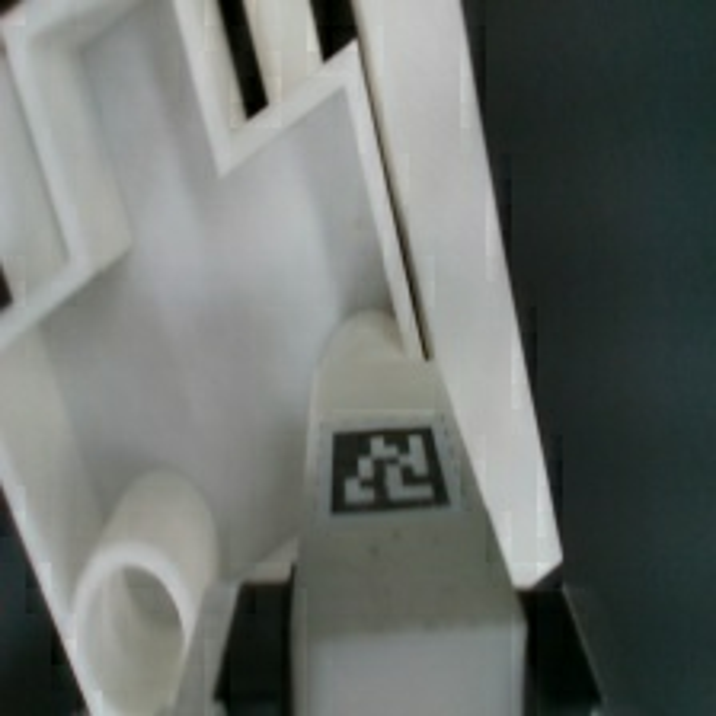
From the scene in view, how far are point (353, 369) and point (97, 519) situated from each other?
0.094 meters

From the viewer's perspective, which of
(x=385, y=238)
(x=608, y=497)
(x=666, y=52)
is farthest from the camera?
(x=608, y=497)

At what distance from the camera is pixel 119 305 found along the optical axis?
0.475 feet

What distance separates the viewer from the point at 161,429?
151 millimetres

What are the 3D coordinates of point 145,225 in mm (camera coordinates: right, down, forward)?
(-61, -20, 142)

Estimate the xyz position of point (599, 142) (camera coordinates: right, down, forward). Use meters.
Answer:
(0.068, -0.034, 0.147)

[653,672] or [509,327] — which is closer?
[509,327]

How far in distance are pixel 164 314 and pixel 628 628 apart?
0.160m

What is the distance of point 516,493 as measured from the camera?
0.419 ft

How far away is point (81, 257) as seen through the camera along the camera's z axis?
11.8cm

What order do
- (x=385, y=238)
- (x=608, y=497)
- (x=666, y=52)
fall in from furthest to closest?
(x=608, y=497) > (x=666, y=52) > (x=385, y=238)

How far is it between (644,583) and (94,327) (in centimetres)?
17.9

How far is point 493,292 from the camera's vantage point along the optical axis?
12.0 centimetres

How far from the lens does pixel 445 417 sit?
9.2 cm

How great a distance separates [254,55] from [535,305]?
91mm

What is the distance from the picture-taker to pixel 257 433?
0.501ft

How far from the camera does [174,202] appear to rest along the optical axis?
14.2 cm

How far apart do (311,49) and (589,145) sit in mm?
82

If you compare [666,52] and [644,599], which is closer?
[666,52]

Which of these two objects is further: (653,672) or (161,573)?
(653,672)

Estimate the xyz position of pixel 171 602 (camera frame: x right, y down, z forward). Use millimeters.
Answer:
(-61, 45, 160)

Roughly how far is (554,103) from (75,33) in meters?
0.127

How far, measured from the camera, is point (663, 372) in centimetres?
15.9
